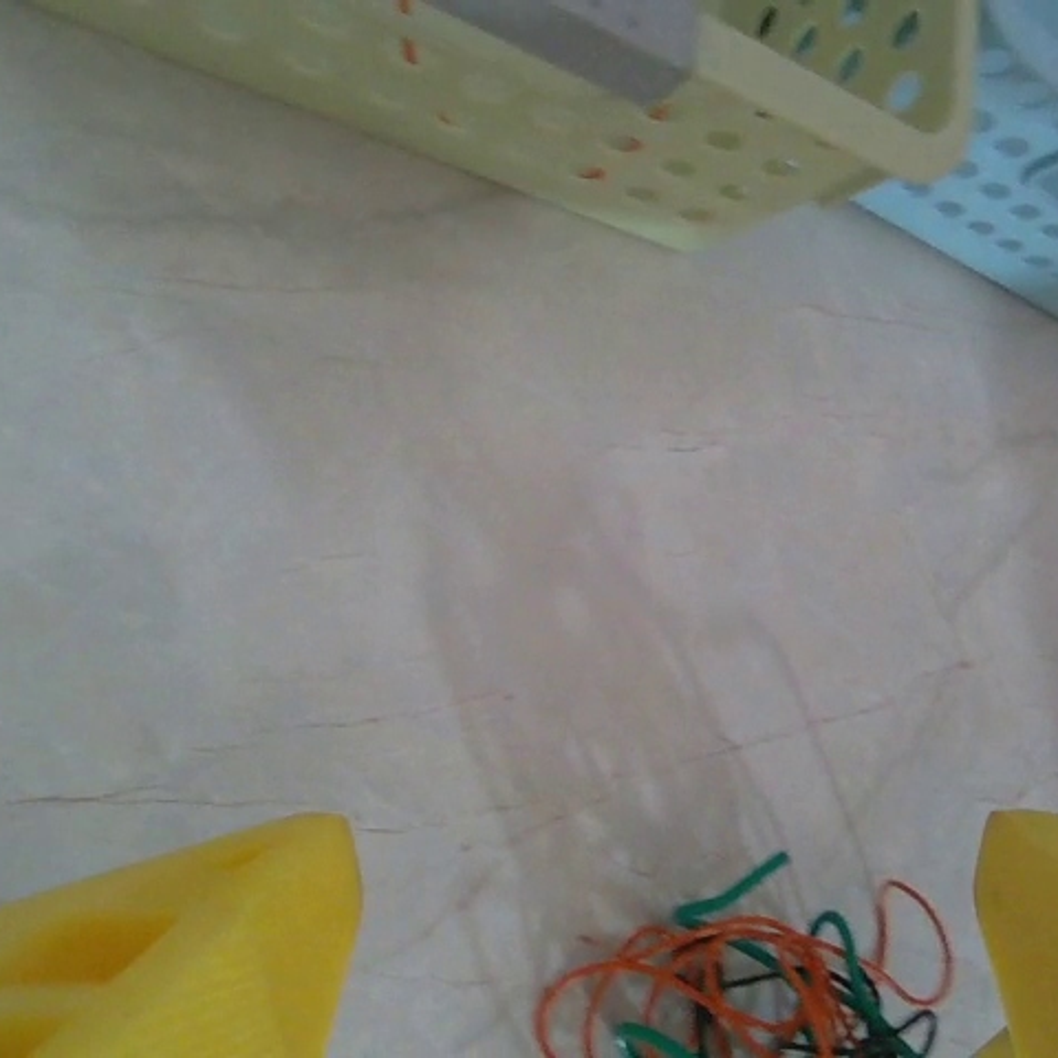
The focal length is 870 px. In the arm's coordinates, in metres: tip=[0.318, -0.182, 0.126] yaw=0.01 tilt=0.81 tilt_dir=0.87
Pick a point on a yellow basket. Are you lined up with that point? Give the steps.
Yellow basket: pixel (812, 100)
Where the gripper would land if lowered straight down: (374, 756)
Gap right in the image ≈ 0.042 m
Gap up in the image ≈ 0.113 m
Image right, in the arm's axes = (cos(yaw), sin(yaw)) = (cos(0.01), sin(0.01)) = (1.000, 0.010)
Image up, in the arm's axes = (-sin(yaw), cos(yaw)) = (-0.010, 1.000)
Move = gap right × image right + gap up × image up = 0.042 × (1.000, 0.010) + 0.113 × (-0.010, 1.000) = (0.041, 0.113) m
Goal = tip + move = (0.318, -0.182) + (0.041, 0.113) = (0.359, -0.069) m
Distance to move = √(0.041² + 0.113²) = 0.120 m
Lined up (within 0.02 m)? 0.120 ≥ 0.02, so no
